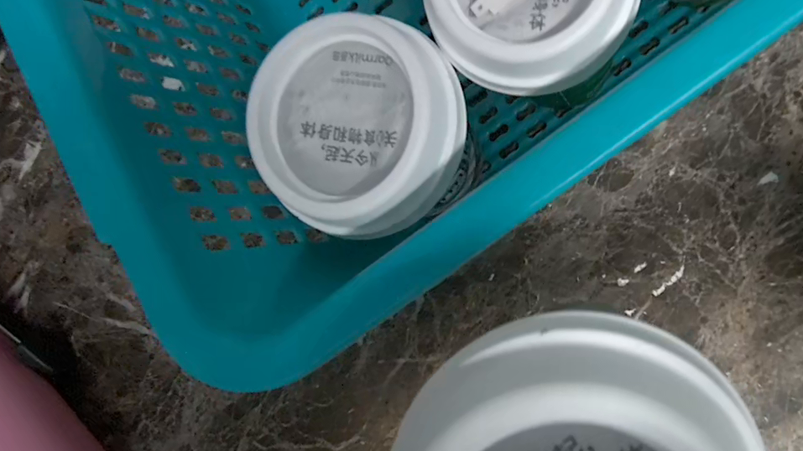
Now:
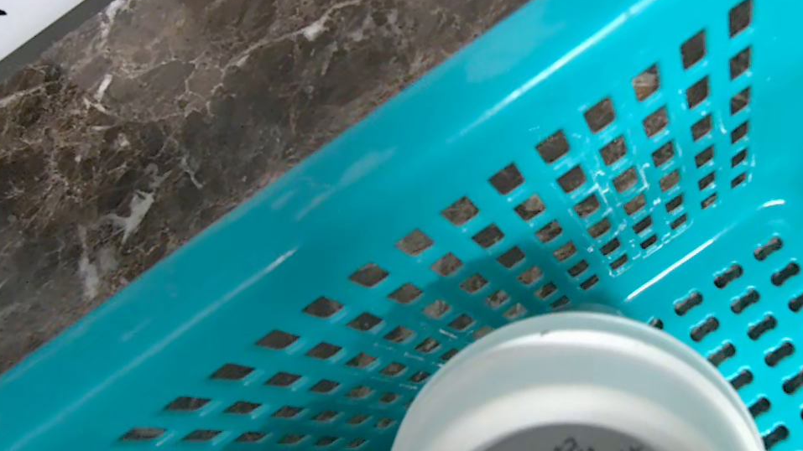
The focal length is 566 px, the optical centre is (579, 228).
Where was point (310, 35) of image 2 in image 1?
out of view
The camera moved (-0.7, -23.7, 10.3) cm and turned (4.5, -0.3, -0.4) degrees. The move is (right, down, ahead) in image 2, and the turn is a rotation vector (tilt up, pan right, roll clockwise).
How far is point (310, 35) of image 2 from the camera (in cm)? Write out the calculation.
In image 1: out of view, so can't triangulate
Depth by eye ≈ 22.2 cm
